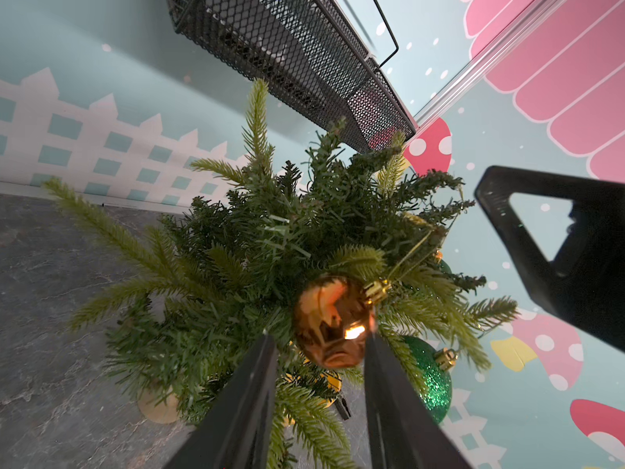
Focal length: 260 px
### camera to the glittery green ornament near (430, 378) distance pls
17.3 centimeters

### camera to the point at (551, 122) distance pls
56.3 centimeters

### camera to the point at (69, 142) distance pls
34.7 centimeters

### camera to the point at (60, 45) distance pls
27.6 centimeters

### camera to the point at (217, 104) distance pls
40.3 centimeters

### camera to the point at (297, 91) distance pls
25.8 centimeters

